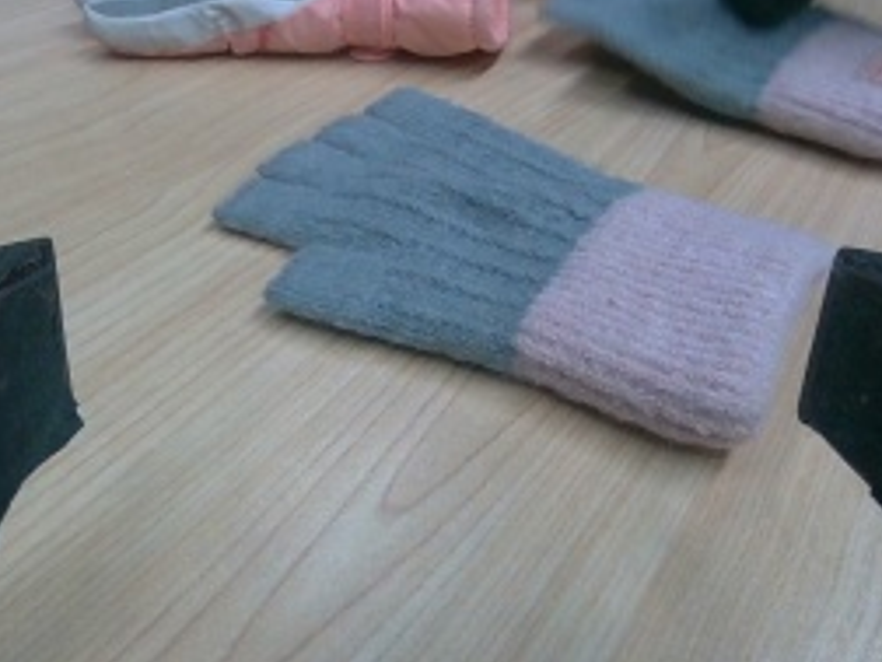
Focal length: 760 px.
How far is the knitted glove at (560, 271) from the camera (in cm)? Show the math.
Physical size ≈ 15.0 cm
Opposite edges: (260, 171), (781, 345)
Size in pixels = √((781 - 260)² + (345 - 171)²) = 549 px
Distance = focal length × physical size / size in pixels = 760 × 15.0 / 549 = 20.8 cm
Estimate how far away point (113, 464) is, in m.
0.158
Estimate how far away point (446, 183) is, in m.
0.226
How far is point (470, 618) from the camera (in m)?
0.130
